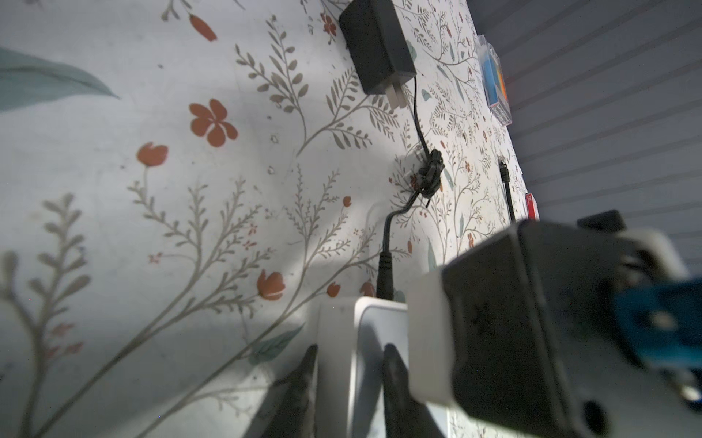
Input: How far left or right should I steer the arm to line up with the black adapter @ [369, 23]? In centimetres, please.
Output: 1.3 to the right
Input: State the up/down offset of the black adapter @ [369, 23] from the gripper's pointing line in the end effector's frame. In centimetres, please.
Output: 12.0 up
Input: How far ahead, along the approach direction, is the black adapter @ [369, 23] from the gripper fingers? In centimetres, please. Leave out the unit.
Output: 12.3
